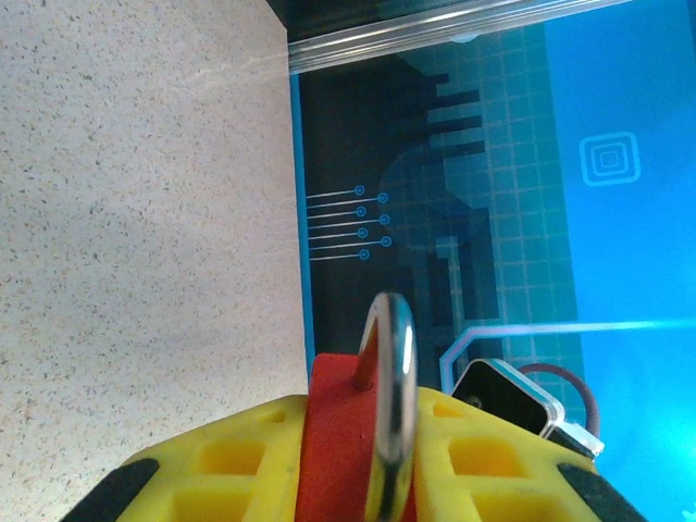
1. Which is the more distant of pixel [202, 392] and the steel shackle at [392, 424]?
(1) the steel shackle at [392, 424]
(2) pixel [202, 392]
2
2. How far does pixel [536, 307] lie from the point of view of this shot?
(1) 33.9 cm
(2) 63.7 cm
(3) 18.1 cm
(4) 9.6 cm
2
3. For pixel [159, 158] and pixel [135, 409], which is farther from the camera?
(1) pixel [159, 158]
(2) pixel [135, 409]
1
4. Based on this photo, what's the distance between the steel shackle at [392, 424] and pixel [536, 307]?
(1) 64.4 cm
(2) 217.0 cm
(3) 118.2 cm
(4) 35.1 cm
1
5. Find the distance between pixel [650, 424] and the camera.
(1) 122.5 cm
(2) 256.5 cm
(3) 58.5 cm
3
